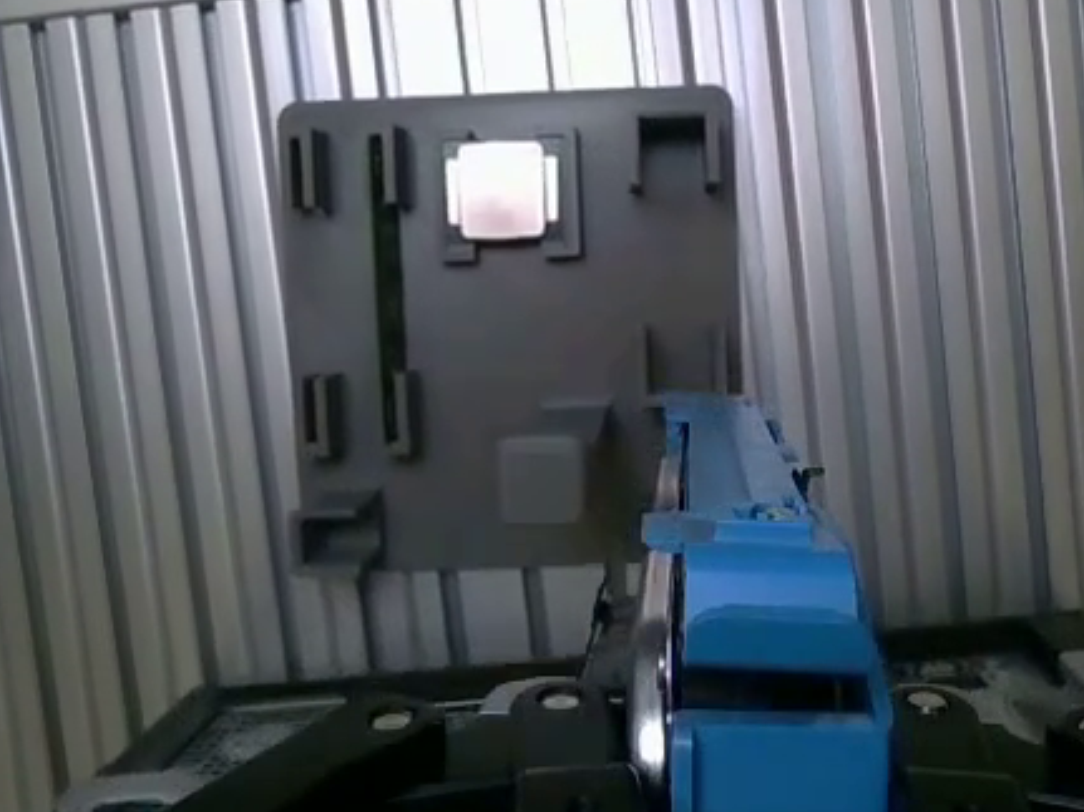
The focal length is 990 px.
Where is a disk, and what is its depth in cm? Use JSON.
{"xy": [760, 627], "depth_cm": 10.2}
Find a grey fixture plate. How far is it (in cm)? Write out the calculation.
Location: (509, 350)
Opposite edges: (501, 96), (518, 569)
Span in the image = sqrt((518 - 501)^2 + (569 - 96)^2) = 473 px
Real span: about 21.5 cm
Distance from the camera = focal length * real span / span in the image = 990 * 21.5 / 473 = 45.0 cm
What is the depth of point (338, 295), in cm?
44.7
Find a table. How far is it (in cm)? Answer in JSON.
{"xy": [1050, 222], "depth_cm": 45.1}
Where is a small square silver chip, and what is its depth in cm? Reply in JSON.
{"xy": [501, 187], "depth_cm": 43.1}
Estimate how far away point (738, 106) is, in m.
0.449
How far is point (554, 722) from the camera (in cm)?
9.7
